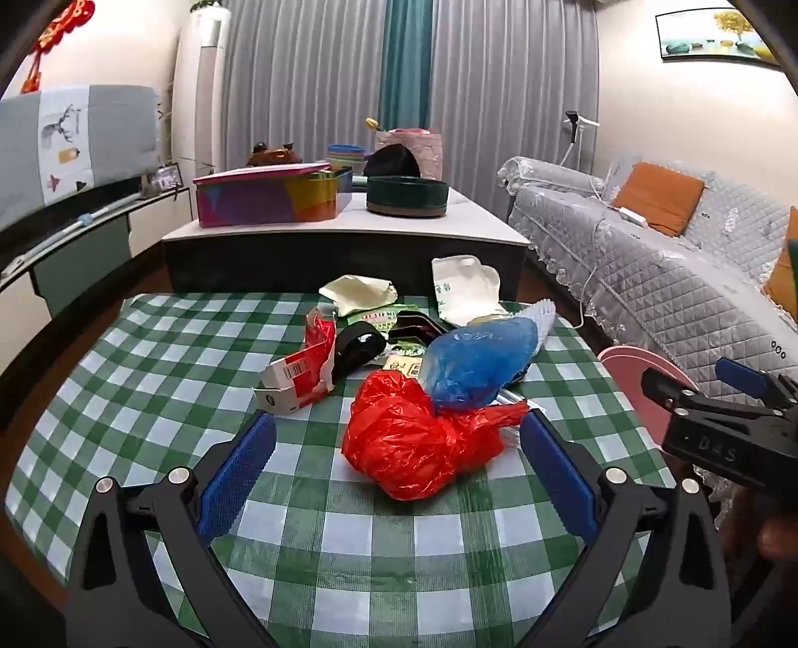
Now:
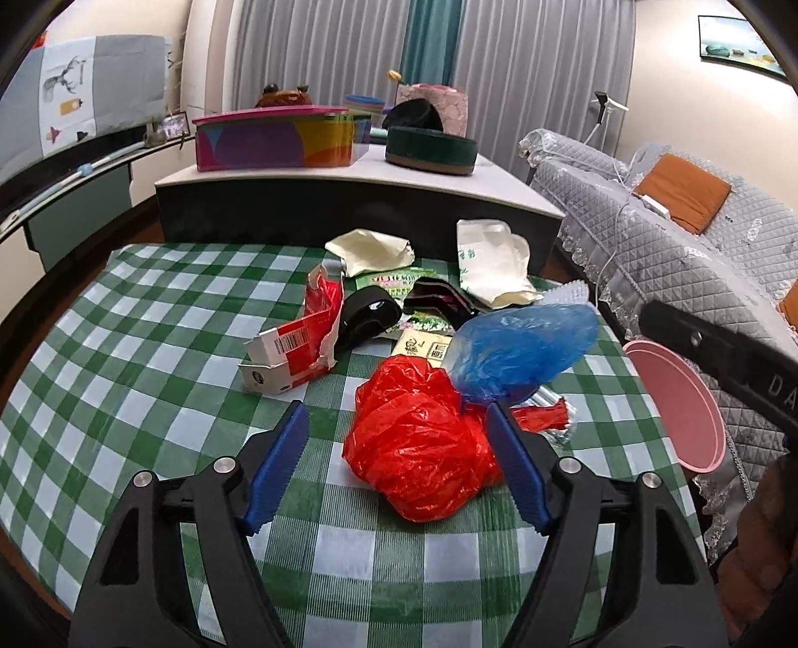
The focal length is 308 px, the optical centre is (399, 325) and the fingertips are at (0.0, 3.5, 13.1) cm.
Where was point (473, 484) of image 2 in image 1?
[448, 468]
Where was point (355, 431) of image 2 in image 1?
[349, 430]
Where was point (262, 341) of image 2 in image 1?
[272, 369]
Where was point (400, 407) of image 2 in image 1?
[381, 406]
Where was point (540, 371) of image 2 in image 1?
[494, 374]
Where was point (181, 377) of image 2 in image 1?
[203, 405]
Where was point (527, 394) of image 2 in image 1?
[490, 395]
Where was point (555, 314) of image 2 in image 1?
[497, 327]
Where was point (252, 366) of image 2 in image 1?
[265, 390]
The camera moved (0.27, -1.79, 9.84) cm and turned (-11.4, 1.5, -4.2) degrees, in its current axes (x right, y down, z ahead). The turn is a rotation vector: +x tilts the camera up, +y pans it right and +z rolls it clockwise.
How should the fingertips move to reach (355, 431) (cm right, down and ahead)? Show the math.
In image 1: (349, 430)
Lens distortion: small
Without the rotation = (349, 430) rotated by (11.4, -1.5, 4.2) degrees = (338, 362)
Shift in y = 362 - 431 = -69 px
Pixels from centre = 362 - 325 = 37 px
Depth = (focal length × move down - pixels from centre × move ahead) / shift = (308 × (-1.79) - 37 × 9.84) / (-69) = (-551.32 - 364.08) / (-69) = -915.4 / (-69) = 13.3 cm
Right of the camera ≈ -2.0 cm
Down from the camera ≈ 4.9 cm
From the fingertips = (right, down, depth) - fingertips = (-2.0, 4.9, 13.3) - (0.0, 3.5, 13.1) = (-2.0, 1.4, 0.2) cm
Would closing now pinch that exact spot? maybe
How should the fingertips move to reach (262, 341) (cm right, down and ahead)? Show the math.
In image 1: (272, 369)
Lens distortion: too large to triangulate
Depth by eye ≈ 18.0 cm
Right of the camera ≈ -8.6 cm
Down from the camera ≈ 1.0 cm
From the fingertips = (right, down, depth) - fingertips = (-8.6, 1.0, 18.0) - (0.0, 3.5, 13.1) = (-8.6, -2.5, 4.9) cm
Would closing now pinch that exact spot? no
